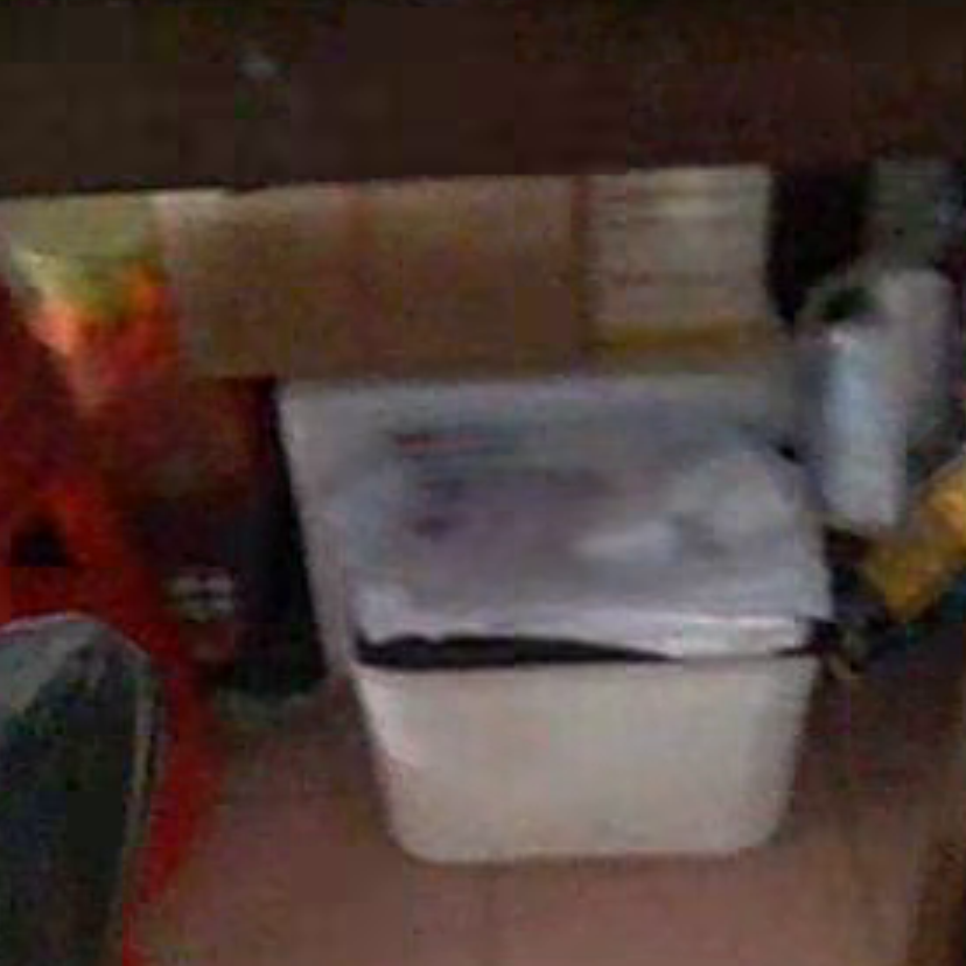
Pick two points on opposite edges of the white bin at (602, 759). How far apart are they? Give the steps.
Actual span ≈ 29.3 cm
Endpoints: (377, 763), (797, 756)
Span in the image = √((797 - 377)² + (763 - 756)²) = 420 px
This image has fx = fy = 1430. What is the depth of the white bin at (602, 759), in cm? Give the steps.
Distance from the camera = focal length · actual span / span in the image = 1430 · 29.3 / 420 = 99.8 cm
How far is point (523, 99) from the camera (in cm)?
49.5
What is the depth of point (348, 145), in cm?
50.6
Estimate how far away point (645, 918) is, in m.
1.023
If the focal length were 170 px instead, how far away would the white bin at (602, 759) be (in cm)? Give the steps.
Distance from the camera = focal length · actual span / span in the image = 170 · 29.3 / 420 = 11.9 cm
